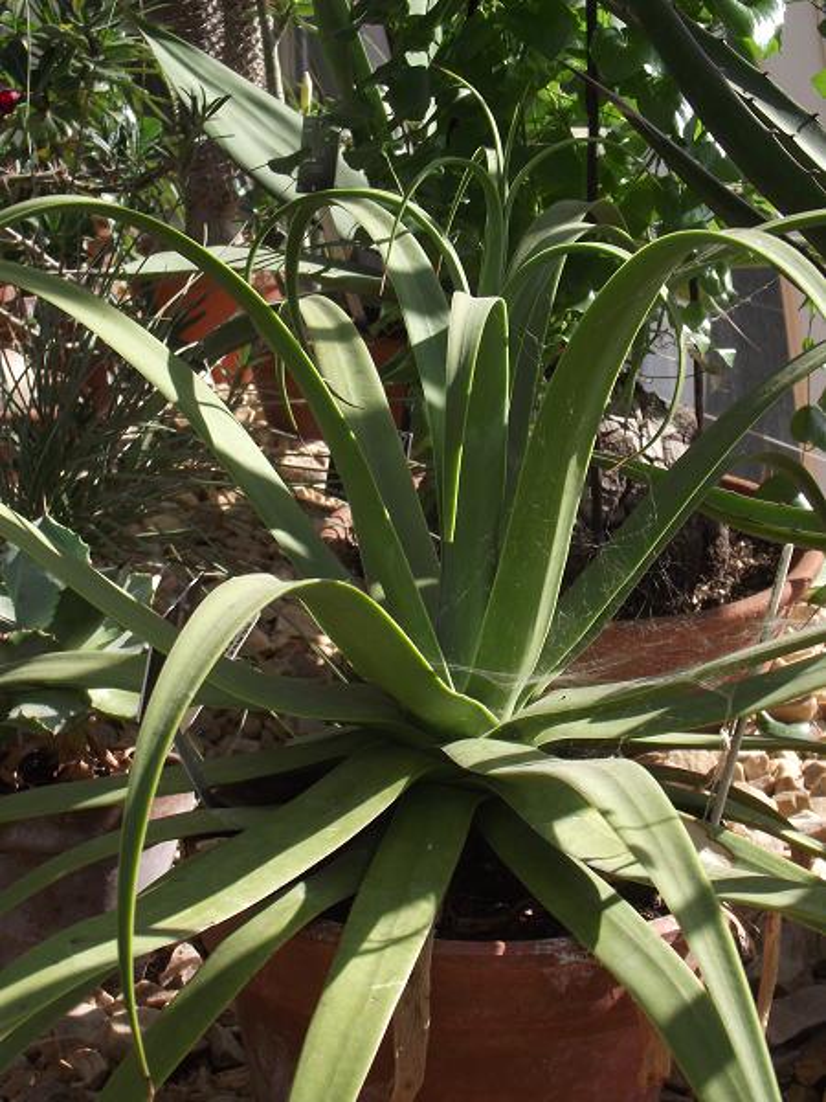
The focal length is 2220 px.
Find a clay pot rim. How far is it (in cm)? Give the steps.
Pixel: (498, 948)
Opposite edges: (300, 937), (670, 941)
Apparent size = √((670 − 300)² + (941 − 937)²) = 370 px
Real size ≈ 24.6 cm
Distance from the camera = focal length × real size ÷ apparent size = 2220 × 24.6 ÷ 370 = 147.6 cm
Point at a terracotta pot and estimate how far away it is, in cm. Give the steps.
Pixel: (476, 1025)
Opposite edges: (237, 1007), (656, 1036)
Apparent size = √((656 − 237)² + (1036 − 1007)²) = 420 px
Real size ≈ 28.5 cm
Distance from the camera = focal length × real size ÷ apparent size = 2220 × 28.5 ÷ 420 = 150.6 cm
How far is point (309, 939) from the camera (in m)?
1.500
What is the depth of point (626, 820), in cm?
138.8
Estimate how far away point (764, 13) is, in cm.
190.9
